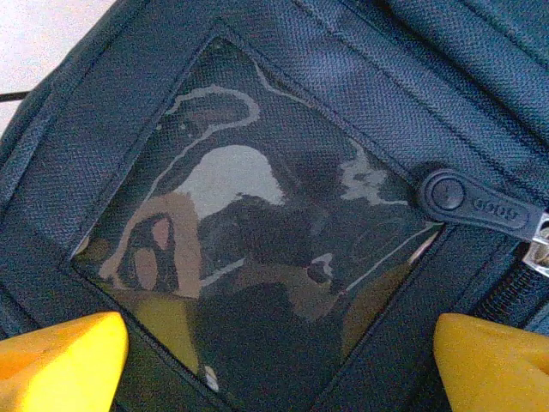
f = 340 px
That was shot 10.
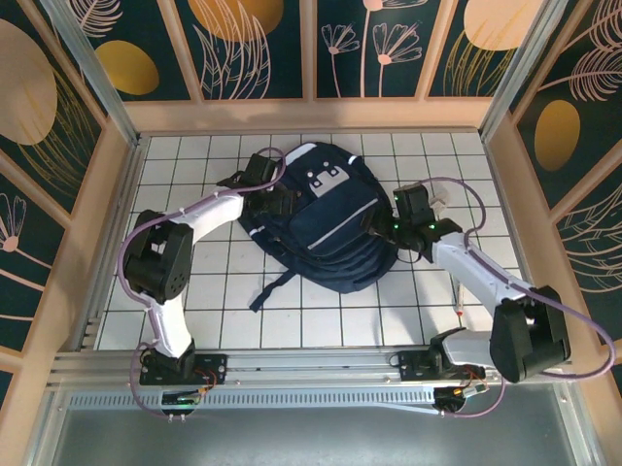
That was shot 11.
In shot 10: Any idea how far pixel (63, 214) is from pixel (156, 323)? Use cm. approx. 4.2 cm
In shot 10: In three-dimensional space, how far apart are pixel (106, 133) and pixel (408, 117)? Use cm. approx. 8.5 cm
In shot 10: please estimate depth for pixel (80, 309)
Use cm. approx. 9.8 cm
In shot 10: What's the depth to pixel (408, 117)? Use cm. approx. 9.3 cm
